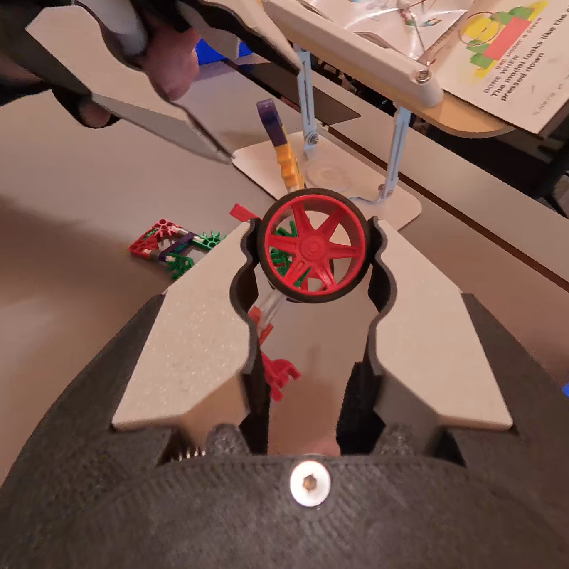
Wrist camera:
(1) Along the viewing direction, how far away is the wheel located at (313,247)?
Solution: 125 millimeters.
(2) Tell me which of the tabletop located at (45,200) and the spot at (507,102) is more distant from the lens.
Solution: The tabletop located at (45,200).
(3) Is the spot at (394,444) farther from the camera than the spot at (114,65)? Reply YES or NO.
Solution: NO.
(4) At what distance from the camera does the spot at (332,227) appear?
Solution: 127 millimeters.
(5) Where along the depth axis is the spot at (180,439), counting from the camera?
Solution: 66 millimeters.
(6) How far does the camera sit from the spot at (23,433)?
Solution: 221 millimeters.
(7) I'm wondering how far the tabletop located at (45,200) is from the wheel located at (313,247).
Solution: 326 millimeters.
